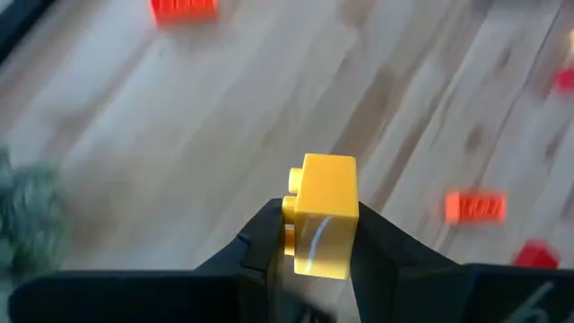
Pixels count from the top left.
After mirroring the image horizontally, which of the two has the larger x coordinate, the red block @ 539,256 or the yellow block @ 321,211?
the yellow block

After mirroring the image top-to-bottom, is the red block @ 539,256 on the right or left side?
right

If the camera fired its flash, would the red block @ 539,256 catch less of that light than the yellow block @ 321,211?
yes

